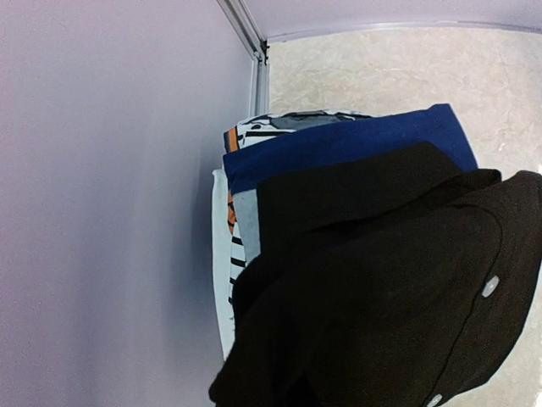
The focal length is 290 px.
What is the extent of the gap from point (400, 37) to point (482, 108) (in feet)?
0.608

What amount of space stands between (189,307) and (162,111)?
0.715ft

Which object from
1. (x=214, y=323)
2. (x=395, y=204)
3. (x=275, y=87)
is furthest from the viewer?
(x=275, y=87)

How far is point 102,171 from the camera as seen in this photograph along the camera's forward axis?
203 mm

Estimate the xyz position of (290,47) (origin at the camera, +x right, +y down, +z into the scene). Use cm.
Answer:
(3.8, -27.7, 47.7)

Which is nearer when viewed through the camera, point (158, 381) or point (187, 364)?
point (158, 381)

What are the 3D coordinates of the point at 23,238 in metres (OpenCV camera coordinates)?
(-0.151, 0.024, 0.131)

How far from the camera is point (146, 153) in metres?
0.258

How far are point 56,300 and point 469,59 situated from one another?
60.9 centimetres

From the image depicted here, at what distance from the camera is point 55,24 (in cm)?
14.3

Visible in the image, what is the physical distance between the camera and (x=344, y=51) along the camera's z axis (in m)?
0.441

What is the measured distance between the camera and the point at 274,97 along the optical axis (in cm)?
46.0

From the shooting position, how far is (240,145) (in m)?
0.273

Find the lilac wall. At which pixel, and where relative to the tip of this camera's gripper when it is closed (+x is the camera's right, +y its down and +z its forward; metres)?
(111, 213), offset (-0.129, -0.041, 0.119)

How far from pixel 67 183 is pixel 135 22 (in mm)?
173

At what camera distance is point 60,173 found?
0.163 meters

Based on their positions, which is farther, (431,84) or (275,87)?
(275,87)

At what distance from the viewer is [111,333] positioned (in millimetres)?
194
